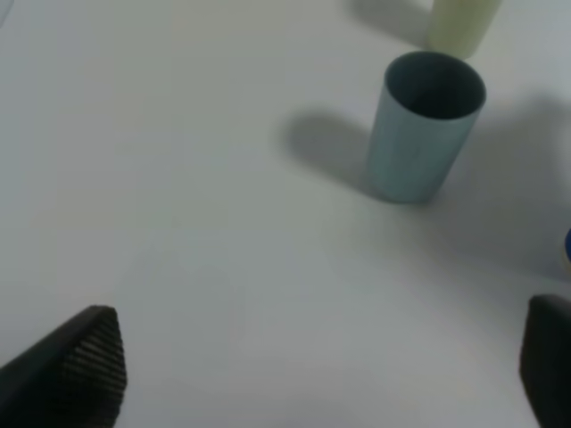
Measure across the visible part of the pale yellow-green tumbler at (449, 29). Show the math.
Physical size ≈ 5.4 cm
Edge pixels: (429, 29), (487, 29)
Size in pixels = 487 - 429 = 58 px
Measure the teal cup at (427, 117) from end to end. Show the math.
Physical size ≈ 10.9 cm
Edge pixels: (409, 202), (442, 53)
Size in pixels = √((442 - 409)² + (202 - 53)²) = 153 px
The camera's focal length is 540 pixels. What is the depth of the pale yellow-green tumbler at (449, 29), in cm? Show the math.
Distance from the camera = focal length · physical size / size in pixels = 540 · 5.4 / 58 = 50.3 cm
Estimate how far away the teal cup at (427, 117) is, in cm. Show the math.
Distance from the camera = focal length · physical size / size in pixels = 540 · 10.9 / 153 = 38.5 cm
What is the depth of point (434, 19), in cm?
52.9
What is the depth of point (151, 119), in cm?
46.6
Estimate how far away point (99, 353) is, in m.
0.105
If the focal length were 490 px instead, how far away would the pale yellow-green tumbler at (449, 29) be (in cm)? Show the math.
Distance from the camera = focal length · physical size / size in pixels = 490 · 5.4 / 58 = 45.6 cm
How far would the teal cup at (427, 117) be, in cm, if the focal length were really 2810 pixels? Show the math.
Distance from the camera = focal length · physical size / size in pixels = 2810 · 10.9 / 153 = 200.2 cm
